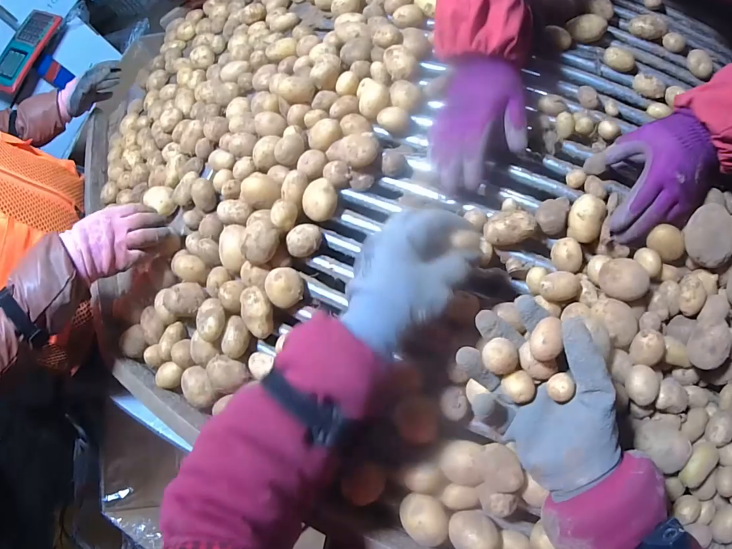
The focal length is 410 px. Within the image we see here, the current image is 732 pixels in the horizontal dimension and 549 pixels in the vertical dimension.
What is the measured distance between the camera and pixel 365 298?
0.319 metres

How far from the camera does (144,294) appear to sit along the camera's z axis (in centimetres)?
55.0

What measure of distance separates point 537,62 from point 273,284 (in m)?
0.432

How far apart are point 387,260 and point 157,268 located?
0.362 meters

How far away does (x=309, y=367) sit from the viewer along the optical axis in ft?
0.940

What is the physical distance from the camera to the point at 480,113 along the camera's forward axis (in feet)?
1.238

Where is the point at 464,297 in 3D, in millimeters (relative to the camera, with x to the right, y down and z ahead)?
(96, 23, 389)

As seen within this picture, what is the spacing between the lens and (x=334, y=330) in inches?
11.52

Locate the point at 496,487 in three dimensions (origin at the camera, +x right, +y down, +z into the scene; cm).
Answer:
(11.6, 19.9, 32.6)

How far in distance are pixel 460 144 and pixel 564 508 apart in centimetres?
35.2

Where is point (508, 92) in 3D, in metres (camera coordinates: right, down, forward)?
(0.139, -0.193, 0.372)

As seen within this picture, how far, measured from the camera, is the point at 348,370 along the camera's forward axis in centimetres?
28.0

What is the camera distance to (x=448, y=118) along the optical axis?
40.7 centimetres

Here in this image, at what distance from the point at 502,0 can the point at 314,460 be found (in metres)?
0.467

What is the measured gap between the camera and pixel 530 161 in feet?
1.398

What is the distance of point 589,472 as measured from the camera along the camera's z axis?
0.230 meters

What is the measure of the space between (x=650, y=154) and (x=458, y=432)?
0.350 metres

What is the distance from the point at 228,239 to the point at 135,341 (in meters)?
0.205
